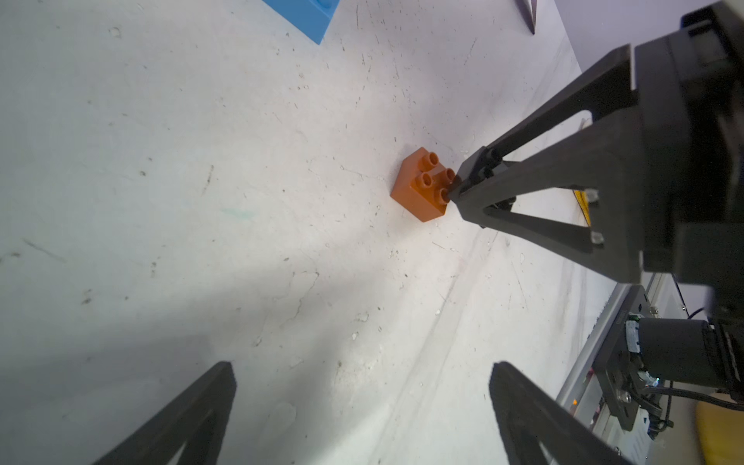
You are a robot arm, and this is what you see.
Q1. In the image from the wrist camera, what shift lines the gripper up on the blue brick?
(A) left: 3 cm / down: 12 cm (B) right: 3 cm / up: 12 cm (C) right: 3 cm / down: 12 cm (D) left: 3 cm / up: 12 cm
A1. D

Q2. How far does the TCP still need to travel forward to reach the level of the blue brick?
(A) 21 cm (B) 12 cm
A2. B

